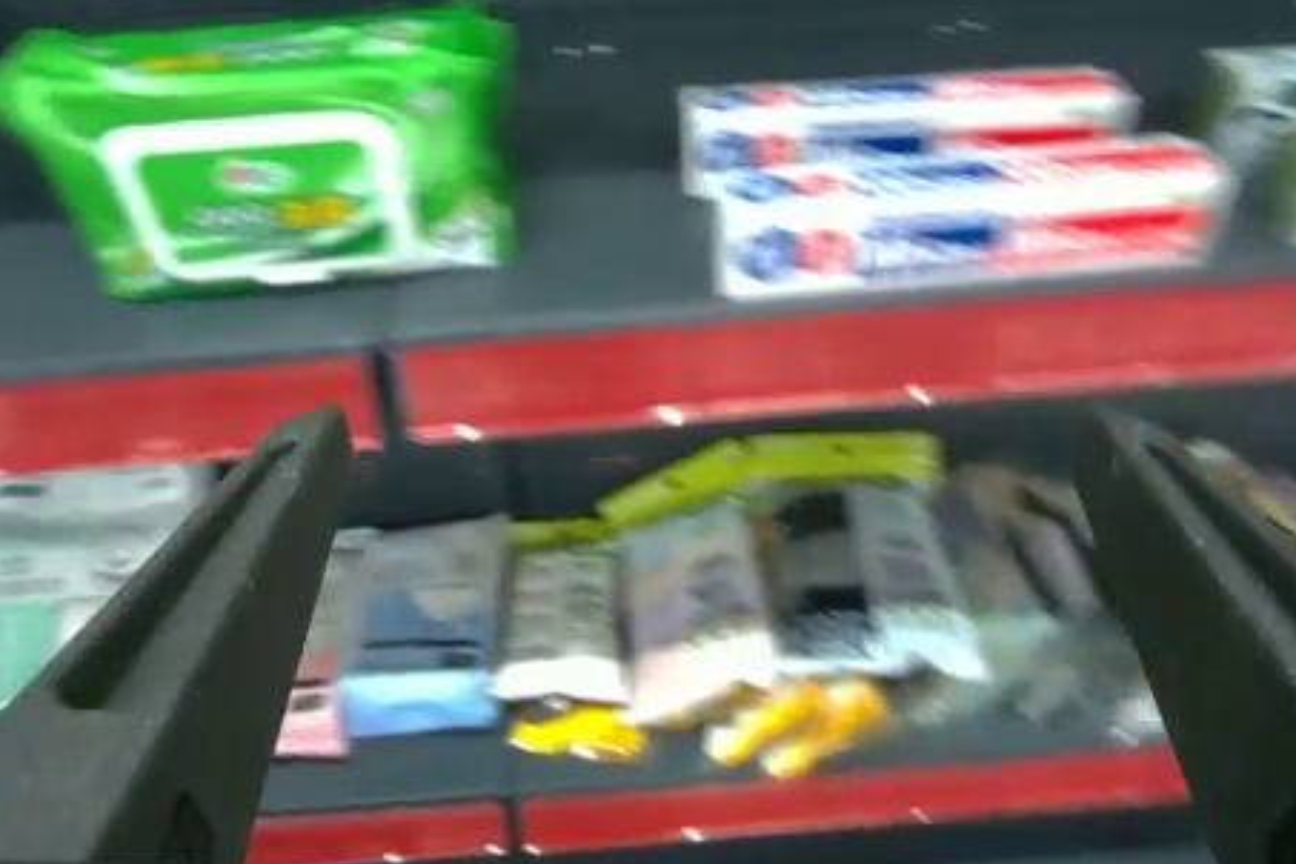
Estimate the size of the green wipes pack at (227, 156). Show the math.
Actual span: about 18.4 cm
Endpoints: (46, 168), (491, 140)
Span in the image = sqrt((491 - 46)^2 + (168 - 140)^2) = 446 px
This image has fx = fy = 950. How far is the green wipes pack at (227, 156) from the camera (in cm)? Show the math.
Depth = focal length * actual span / span in the image = 950 * 18.4 / 446 = 39.2 cm
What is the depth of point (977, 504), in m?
0.79
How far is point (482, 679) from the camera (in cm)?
71.6
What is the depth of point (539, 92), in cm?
60.1
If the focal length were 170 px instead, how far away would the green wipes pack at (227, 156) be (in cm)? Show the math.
Depth = focal length * actual span / span in the image = 170 * 18.4 / 446 = 7.0 cm
